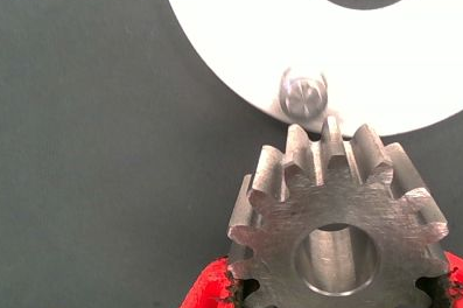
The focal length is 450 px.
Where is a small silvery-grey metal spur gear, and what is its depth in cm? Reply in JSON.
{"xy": [335, 203], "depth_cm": 7.8}
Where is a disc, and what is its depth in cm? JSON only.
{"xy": [402, 65], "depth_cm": 15.5}
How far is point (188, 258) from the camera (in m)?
0.19
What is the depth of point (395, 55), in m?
0.15
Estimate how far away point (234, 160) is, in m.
0.17
